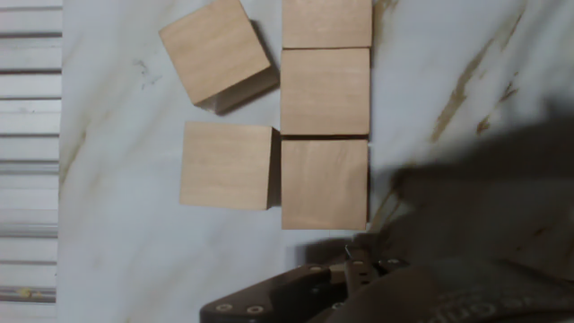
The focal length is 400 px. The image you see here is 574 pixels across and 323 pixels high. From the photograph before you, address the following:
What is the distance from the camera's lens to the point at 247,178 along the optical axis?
0.226 m

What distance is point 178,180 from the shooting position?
278mm

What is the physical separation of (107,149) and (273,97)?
4.79 inches

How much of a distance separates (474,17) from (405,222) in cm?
14.1

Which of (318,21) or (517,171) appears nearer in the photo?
(318,21)

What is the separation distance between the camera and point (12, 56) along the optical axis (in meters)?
0.293

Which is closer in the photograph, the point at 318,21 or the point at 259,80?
the point at 318,21

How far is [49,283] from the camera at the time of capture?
28.6 centimetres

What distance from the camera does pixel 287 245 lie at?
271 mm

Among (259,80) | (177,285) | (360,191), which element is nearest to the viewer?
(360,191)

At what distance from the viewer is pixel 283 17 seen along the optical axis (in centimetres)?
22.7

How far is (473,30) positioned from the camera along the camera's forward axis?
0.265 m

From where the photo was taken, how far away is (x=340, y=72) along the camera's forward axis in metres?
0.225

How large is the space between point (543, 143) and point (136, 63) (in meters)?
0.275

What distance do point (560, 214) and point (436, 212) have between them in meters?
0.076

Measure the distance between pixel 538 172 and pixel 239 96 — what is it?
0.647ft

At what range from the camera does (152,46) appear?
0.927ft

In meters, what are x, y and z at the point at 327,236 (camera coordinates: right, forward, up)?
(0.023, 0.269, -0.049)

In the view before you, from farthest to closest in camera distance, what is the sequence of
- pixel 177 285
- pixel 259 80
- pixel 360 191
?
pixel 177 285 → pixel 259 80 → pixel 360 191

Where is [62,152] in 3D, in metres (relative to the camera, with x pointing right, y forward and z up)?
(-0.162, 0.286, 0.007)

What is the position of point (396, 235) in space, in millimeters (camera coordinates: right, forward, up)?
(68, 266, -47)

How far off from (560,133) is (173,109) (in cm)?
25.4

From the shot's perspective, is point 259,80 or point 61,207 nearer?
point 259,80
